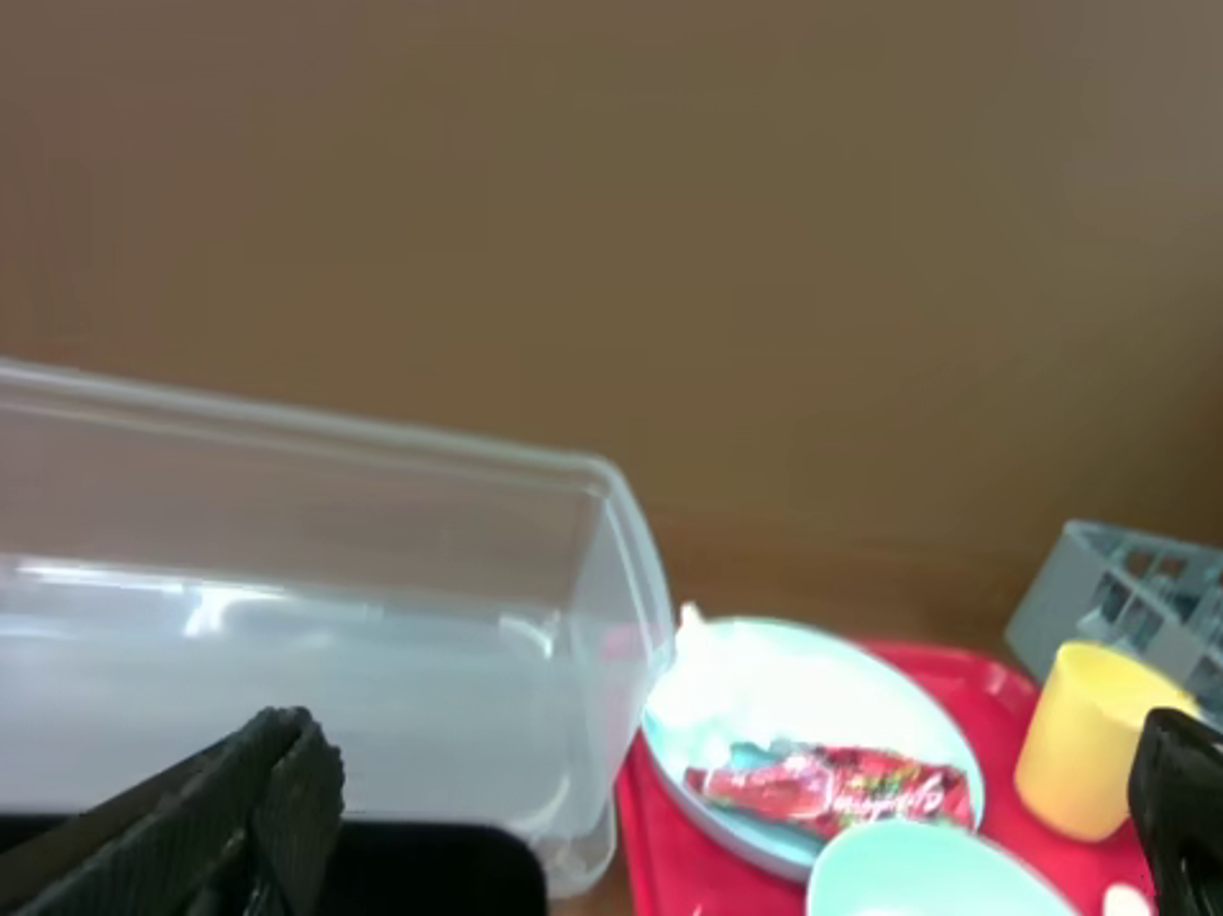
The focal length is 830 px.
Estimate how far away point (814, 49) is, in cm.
55.7
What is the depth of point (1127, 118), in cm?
64.4
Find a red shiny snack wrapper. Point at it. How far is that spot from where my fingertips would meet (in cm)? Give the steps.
Where the fingertips would meet: pixel (729, 752), depth ≈ 9.5 cm
Red shiny snack wrapper: pixel (832, 789), depth ≈ 38.5 cm
Forward = object depth − fingertip depth = 38.5 − 9.5 = 29.0 cm
Right of the fingertips ≈ 4.5 cm
Down from the fingertips ≈ 12.0 cm
Straight-line distance = √(forward² + right² + down²) = √(29.0² + 4.5² + 12.0²) = 31.7 cm
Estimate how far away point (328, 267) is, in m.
0.53
